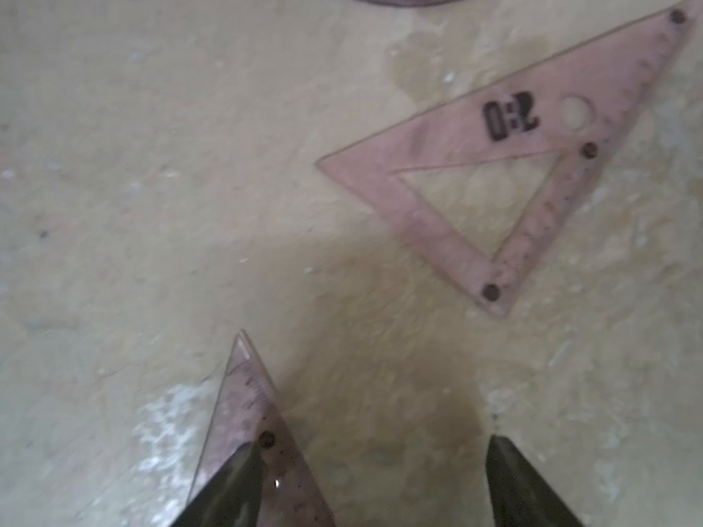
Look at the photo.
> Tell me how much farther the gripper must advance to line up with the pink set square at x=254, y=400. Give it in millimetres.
Approx. 9 mm.
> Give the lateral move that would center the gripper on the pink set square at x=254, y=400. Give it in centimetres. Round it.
Left 3 cm.
